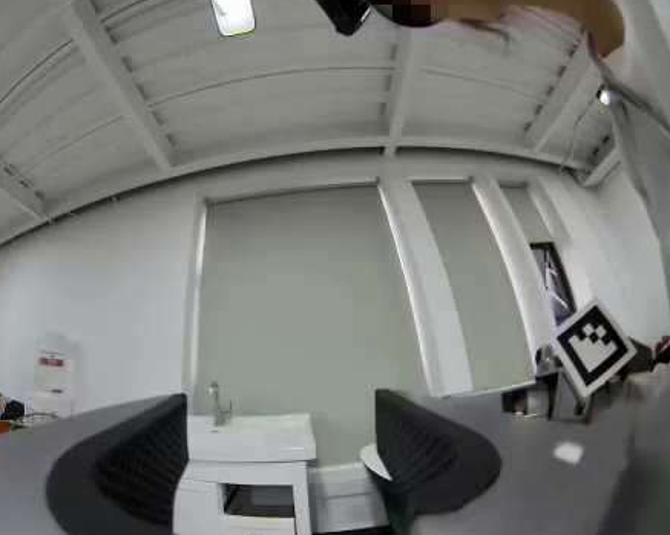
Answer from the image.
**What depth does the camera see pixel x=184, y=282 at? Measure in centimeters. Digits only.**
134.8

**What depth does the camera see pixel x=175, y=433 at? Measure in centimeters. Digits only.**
5.7

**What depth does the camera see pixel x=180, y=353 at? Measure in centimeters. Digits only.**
114.8

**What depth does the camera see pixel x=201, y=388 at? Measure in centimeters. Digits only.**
121.4

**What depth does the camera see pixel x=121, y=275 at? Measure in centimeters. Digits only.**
131.4

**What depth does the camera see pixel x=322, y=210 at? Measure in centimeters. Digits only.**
190.4

